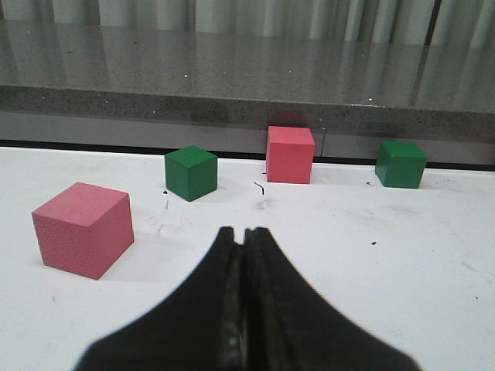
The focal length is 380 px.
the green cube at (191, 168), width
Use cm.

6.4 cm

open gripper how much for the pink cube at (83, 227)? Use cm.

9.4 cm

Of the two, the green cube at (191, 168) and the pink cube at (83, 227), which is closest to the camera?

The pink cube

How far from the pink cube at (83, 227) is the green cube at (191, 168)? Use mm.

156 mm

